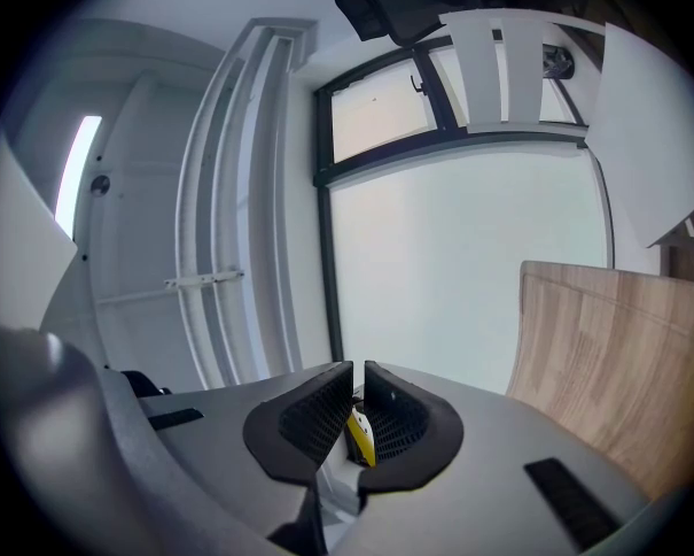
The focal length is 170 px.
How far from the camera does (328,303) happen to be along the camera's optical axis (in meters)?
1.219

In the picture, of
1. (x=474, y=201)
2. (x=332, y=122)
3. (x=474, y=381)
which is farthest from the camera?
(x=332, y=122)

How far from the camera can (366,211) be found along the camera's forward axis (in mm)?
1031

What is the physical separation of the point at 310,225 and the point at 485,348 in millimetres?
1268

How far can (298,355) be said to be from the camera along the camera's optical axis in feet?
3.382

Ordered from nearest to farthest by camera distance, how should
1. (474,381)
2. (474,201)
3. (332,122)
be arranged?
(474,201) < (474,381) < (332,122)

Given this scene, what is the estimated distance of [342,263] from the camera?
1.182m

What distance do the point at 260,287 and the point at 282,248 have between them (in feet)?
1.000

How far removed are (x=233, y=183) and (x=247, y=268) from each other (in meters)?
0.516

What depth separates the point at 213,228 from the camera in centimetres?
81.5

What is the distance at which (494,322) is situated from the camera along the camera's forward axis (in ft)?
2.248

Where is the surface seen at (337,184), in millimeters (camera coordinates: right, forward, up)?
(-68, 1107, 641)

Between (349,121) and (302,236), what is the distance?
87.9cm

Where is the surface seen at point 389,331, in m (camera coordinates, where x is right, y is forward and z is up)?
(0.264, 1.035, -0.335)

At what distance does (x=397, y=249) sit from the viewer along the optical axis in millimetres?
948

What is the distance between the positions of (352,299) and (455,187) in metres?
0.904

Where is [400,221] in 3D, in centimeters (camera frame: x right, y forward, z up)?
(29.9, 91.5, 32.0)

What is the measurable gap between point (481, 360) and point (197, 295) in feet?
4.983

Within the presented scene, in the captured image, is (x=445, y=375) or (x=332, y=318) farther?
(x=332, y=318)

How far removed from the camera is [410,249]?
2.974ft

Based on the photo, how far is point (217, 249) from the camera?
825 millimetres

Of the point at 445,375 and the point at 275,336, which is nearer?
the point at 445,375

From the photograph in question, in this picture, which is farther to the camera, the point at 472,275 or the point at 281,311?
the point at 281,311
